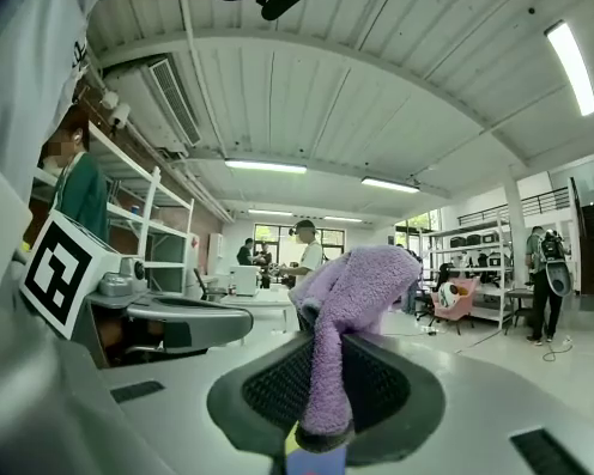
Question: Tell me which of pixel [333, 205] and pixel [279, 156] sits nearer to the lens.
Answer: pixel [279, 156]

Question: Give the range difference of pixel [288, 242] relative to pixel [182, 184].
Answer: 6.6 feet

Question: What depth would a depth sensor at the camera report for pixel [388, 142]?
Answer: 8.1 feet

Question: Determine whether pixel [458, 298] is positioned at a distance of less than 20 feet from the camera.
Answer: yes

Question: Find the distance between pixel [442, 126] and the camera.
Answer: 5.9 feet

